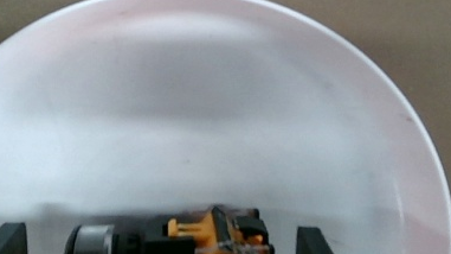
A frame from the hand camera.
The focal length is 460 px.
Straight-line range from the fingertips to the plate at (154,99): 50mm.
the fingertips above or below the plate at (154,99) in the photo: Below.
